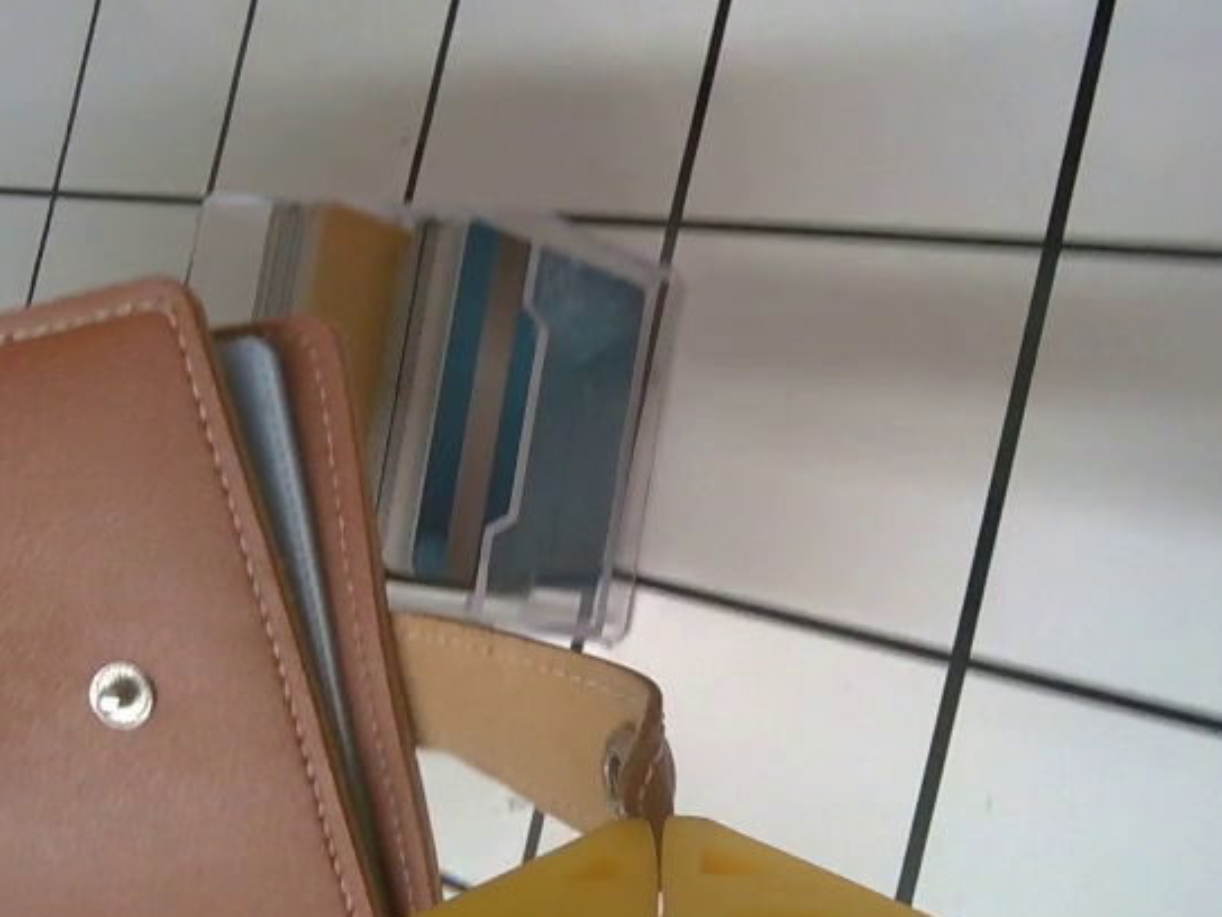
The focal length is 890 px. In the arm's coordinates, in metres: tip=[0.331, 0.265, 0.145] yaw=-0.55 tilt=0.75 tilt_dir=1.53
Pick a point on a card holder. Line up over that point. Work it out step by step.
Card holder: pixel (126, 713)
Going straight down, the gripper lands at: (888, 768)
Offset right in the picture: about -0.076 m
Offset up in the picture: about 0.017 m
Picture right, in the arm's axes = (cos(yaw), sin(yaw)) = (cos(-0.55), sin(-0.55)) = (0.853, -0.523)
Picture up, in the arm's axes = (-sin(yaw), cos(yaw)) = (0.523, 0.853)
Move = offset right * picture right + offset up * picture up = -0.076 * (0.853, -0.523) + 0.017 * (0.523, 0.853) = (-0.056, 0.054) m
Target = tip + move = (0.331, 0.265) + (-0.056, 0.054) = (0.275, 0.319) m
Length of the move = sqrt((-0.056)^2 + 0.054^2) = 0.078 m
Lined up already (within 0.02 m)? 0.078 >= 0.02, so no
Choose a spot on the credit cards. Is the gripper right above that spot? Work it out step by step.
Credit cards: pixel (486, 398)
Going straight down, the gripper lands at: (888, 768)
Offset right in the picture: about -0.080 m
Offset up in the picture: about 0.089 m
Picture right, in the arm's axes = (cos(yaw), sin(yaw)) = (cos(-0.55), sin(-0.55)) = (0.853, -0.523)
Picture up, in the arm's axes = (-sin(yaw), cos(yaw)) = (0.523, 0.853)
Move = offset right * picture right + offset up * picture up = -0.080 * (0.853, -0.523) + 0.089 * (0.523, 0.853) = (-0.022, 0.118) m
Target = tip + move = (0.331, 0.265) + (-0.022, 0.118) = (0.309, 0.383) m
Length of the move = sqrt((-0.022)^2 + 0.118^2) = 0.120 m
Lined up (within 0.02 m)? 0.120 >= 0.02, so no
